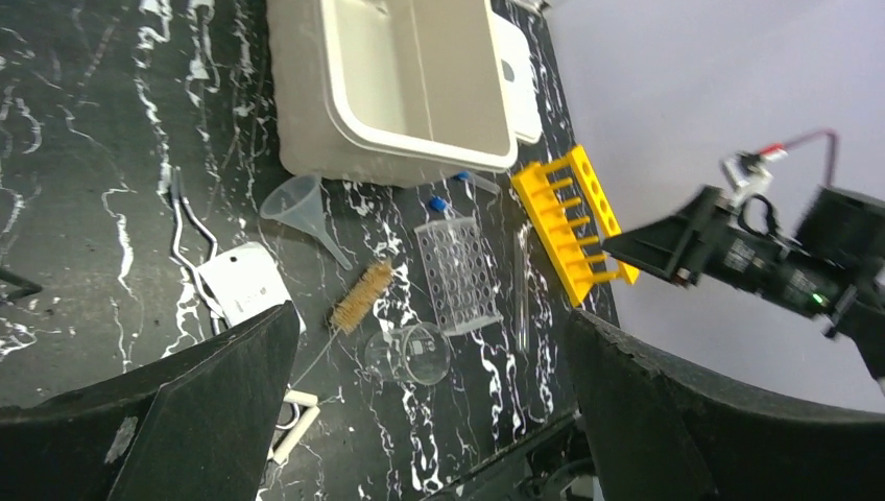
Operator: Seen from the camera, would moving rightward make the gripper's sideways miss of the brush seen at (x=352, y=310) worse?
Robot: yes
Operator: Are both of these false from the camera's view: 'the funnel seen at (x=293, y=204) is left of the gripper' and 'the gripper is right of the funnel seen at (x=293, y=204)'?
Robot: no
